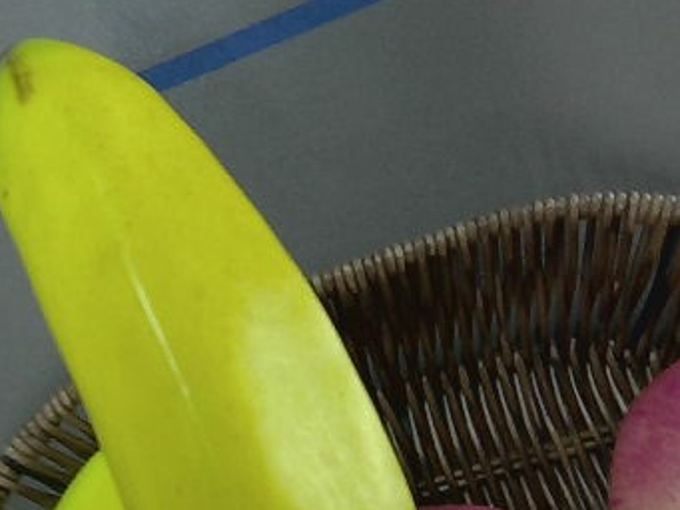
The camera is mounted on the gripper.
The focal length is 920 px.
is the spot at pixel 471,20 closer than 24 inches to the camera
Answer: yep
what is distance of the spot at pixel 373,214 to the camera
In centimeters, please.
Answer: About 31.5 centimeters.
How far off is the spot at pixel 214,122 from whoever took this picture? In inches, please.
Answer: 12.8 inches or so.
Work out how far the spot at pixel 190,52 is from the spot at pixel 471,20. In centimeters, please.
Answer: ~10.0 centimeters
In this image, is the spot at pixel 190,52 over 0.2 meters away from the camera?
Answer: yep
